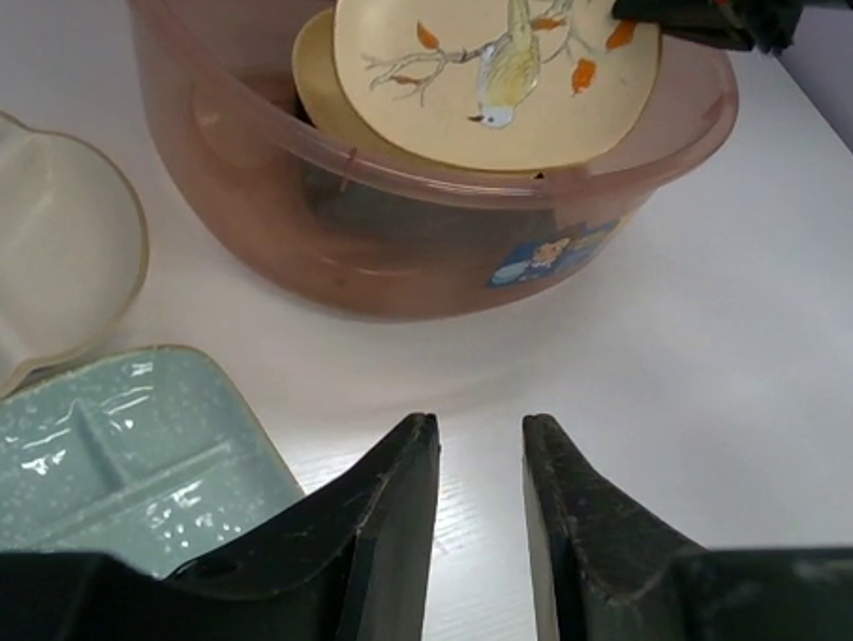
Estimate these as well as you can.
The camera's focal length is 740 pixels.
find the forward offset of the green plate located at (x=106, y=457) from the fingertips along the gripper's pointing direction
About 10.8 centimetres.

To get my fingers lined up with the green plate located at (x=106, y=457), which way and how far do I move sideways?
Left: 19.6 centimetres.

